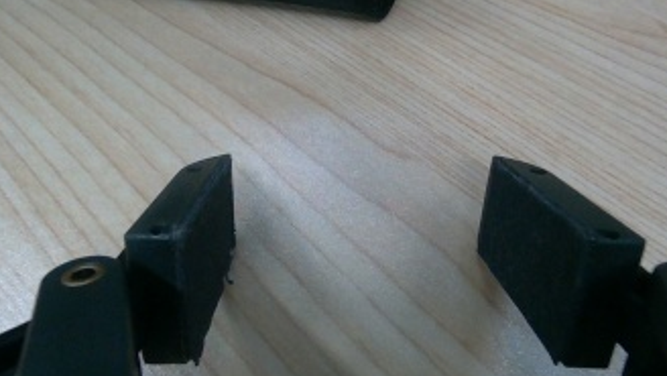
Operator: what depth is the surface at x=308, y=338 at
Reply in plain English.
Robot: It's roughly 9.7 centimetres from the lens.
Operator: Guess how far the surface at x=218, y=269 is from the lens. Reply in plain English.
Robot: Roughly 8.4 centimetres from the viewpoint.
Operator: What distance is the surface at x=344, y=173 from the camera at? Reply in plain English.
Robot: Estimated at 11.6 centimetres.
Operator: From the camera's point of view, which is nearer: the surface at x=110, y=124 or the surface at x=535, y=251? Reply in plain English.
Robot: The surface at x=535, y=251, it seems.
